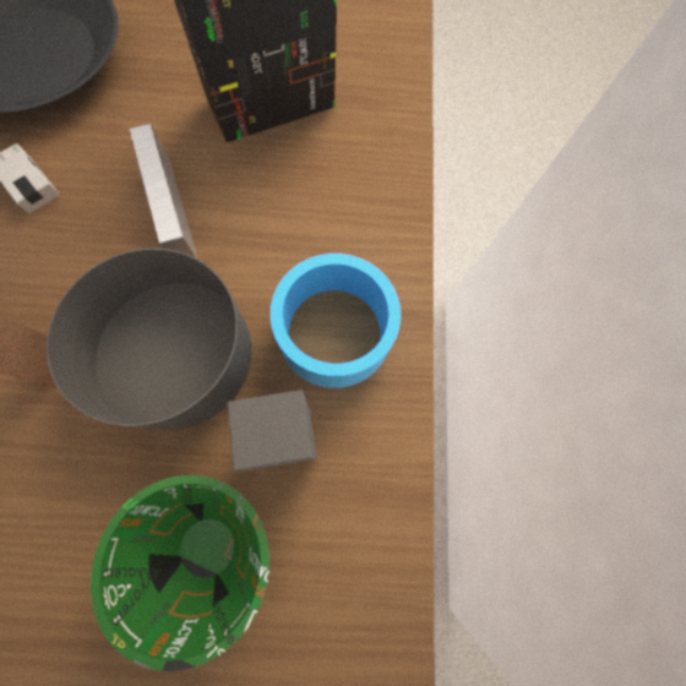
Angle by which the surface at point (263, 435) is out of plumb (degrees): 90
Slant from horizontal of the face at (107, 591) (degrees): 72
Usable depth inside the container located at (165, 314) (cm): 5.3
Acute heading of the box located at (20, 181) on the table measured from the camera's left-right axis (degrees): 49
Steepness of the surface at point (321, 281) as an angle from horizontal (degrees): 90
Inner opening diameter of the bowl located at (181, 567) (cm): 9.1
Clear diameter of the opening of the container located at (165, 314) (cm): 12.0
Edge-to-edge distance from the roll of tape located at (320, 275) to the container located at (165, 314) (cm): 2.1
